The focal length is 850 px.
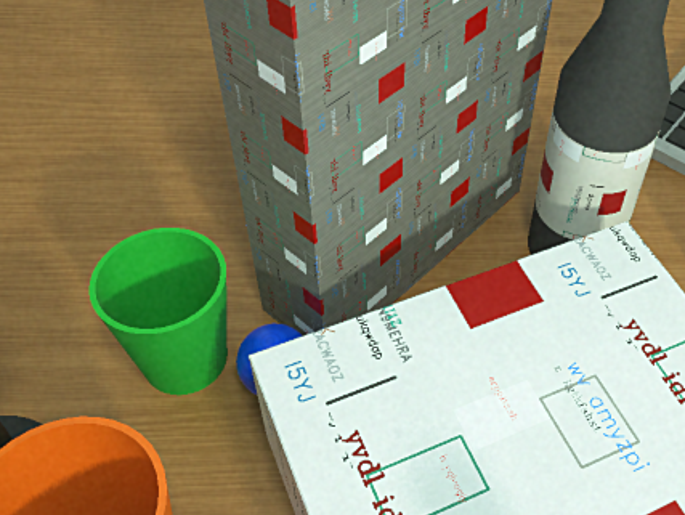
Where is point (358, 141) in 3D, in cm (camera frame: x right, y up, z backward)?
(0.8, 5.3, -39.1)

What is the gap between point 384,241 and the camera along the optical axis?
1.533ft

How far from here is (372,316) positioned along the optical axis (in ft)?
1.367

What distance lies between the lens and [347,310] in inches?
18.96

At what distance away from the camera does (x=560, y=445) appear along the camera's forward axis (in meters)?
0.370

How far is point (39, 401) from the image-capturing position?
0.495 m

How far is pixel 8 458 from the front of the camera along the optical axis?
0.360 m

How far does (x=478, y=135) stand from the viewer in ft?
1.576

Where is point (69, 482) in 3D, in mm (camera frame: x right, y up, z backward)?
(-117, -97, -390)

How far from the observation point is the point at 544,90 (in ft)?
2.107

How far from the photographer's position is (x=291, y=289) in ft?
1.548
